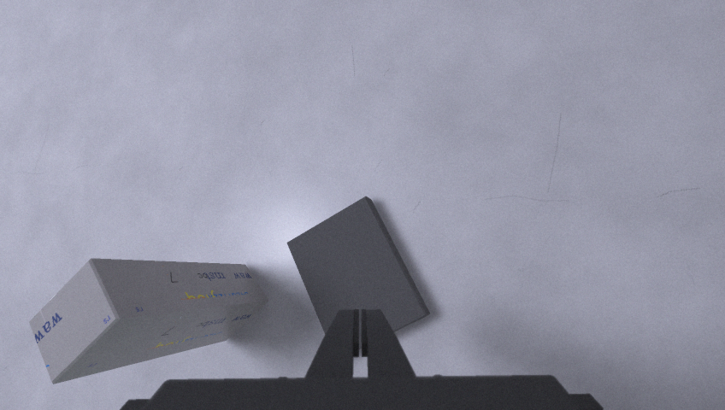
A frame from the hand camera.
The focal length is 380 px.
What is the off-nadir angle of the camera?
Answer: ~21°
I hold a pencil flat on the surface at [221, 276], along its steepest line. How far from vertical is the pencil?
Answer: ~0°
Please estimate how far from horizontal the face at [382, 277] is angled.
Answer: ~0°
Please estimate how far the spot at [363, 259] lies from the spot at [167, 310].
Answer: ~0.096 m
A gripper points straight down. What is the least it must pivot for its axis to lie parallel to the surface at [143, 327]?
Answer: ~0°
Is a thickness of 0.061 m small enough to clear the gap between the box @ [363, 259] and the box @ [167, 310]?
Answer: Nope
